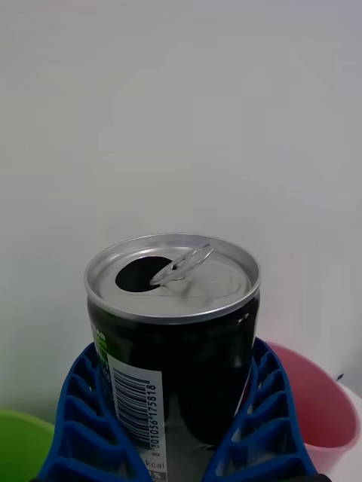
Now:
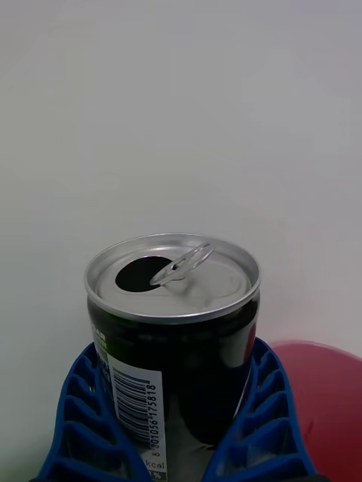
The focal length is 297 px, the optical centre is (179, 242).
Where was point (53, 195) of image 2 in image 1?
[162, 209]
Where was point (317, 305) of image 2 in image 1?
[279, 316]
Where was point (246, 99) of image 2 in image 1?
[274, 172]
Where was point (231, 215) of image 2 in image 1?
[247, 241]
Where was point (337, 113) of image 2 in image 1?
[318, 189]
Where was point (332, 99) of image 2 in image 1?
[317, 180]
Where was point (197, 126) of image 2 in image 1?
[245, 184]
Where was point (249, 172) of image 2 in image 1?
[264, 216]
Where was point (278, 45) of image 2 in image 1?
[297, 146]
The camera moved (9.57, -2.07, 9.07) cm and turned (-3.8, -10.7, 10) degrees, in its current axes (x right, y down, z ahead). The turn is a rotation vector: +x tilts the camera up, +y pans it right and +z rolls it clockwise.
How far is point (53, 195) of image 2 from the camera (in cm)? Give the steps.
In image 1: (162, 209)
Lens distortion: small
Corrected for the turn = (162, 209) rotated by (3.8, 10.7, -10) degrees = (210, 187)
Disparity in x = 210 − 53 = 157 px
Pixels from centre = 210 − 179 = 31 px
Depth = (focal length × move right − pixels from centre × move ahead) / disparity = (297 × 9.57 − 31 × 9.07) / 157 = (2842.29 − 281.17) / 157 = 2561.12 / 157 = 16.3 cm
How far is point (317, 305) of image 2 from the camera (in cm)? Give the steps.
In image 1: (279, 316)
Lens distortion: small
Corrected for the turn = (279, 316) rotated by (3.8, 10.7, -10) degrees = (355, 276)
Disparity in x = 355 − 317 = 38 px
Pixels from centre = 355 − 179 = 176 px
Depth = (focal length × move right − pixels from centre × move ahead) / disparity = (297 × 9.57 − 176 × 9.07) / 38 = (2842.29 − 1596.32) / 38 = 1245.97 / 38 = 32.8 cm
